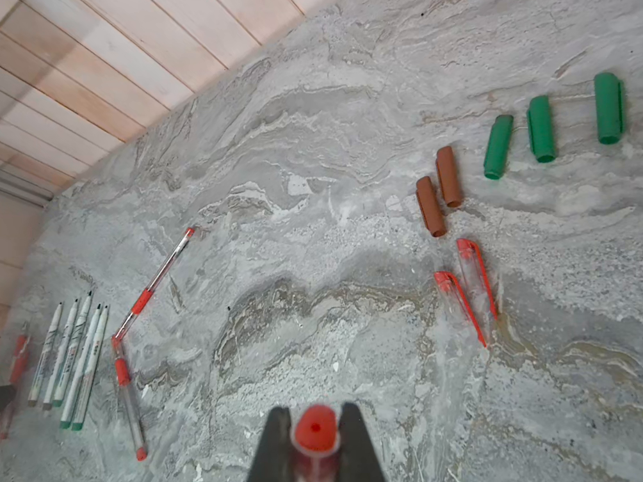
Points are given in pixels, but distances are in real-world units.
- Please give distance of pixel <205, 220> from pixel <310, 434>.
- approx. 426 mm
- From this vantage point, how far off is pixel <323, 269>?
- approx. 360 mm
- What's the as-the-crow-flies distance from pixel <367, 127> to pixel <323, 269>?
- approx. 125 mm
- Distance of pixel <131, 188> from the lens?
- approx. 635 mm
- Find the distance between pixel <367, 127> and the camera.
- approx. 379 mm
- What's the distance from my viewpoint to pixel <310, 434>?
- approx. 86 mm
